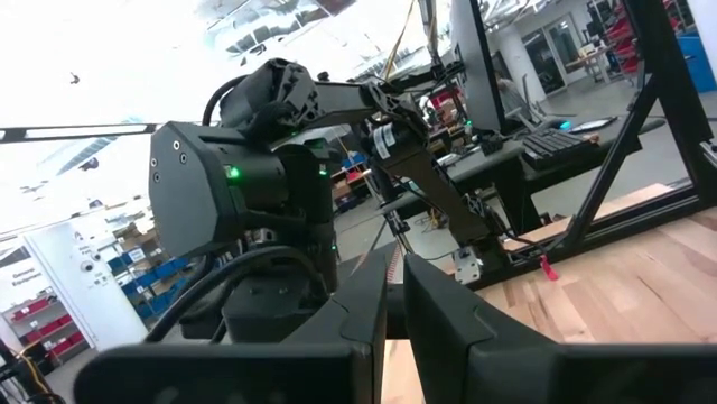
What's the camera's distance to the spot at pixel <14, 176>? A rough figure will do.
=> 4.2 m.
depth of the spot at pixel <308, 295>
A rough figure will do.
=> 0.2 m.
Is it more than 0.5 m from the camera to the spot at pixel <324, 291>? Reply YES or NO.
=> NO.
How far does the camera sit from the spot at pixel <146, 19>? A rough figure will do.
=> 3.5 m.
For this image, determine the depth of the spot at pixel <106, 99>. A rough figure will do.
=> 3.7 m.
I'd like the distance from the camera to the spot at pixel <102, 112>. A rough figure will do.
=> 3.7 m.
